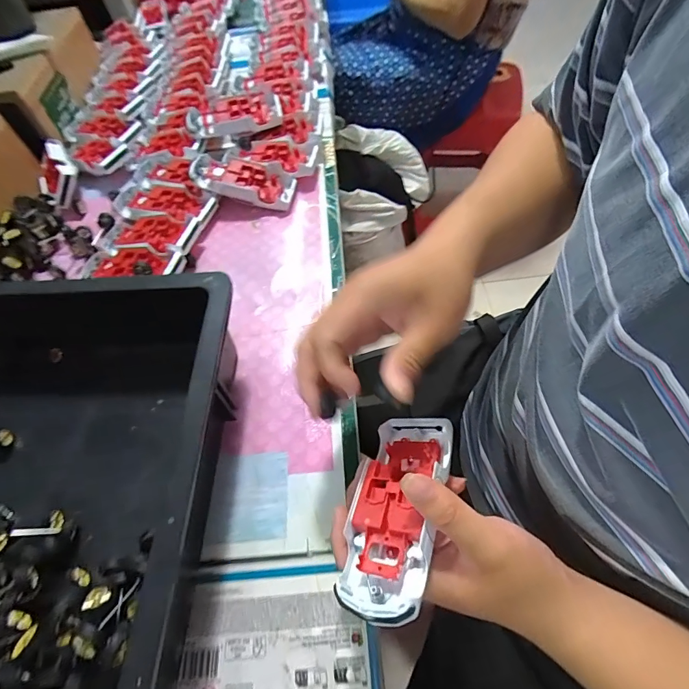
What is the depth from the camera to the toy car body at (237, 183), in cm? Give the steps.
Edge pixels: (192, 165), (294, 195)
True size across the line of sight: about 14.1 cm
Size in pixels = sqrt((294 - 192)^2 + (195 - 165)^2) = 106 px
Focal length: about 390 px
Distance = focal length * true size / size in pixels = 390 * 14.1 / 106 = 51.9 cm
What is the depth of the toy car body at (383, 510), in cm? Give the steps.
Edge pixels: (413, 417), (371, 625)
True size across the line of sight: about 14.0 cm
Size in pixels = sqrt((413 - 371)^2 + (625 - 417)^2) = 212 px
Distance = focal length * true size / size in pixels = 390 * 14.0 / 212 = 25.8 cm
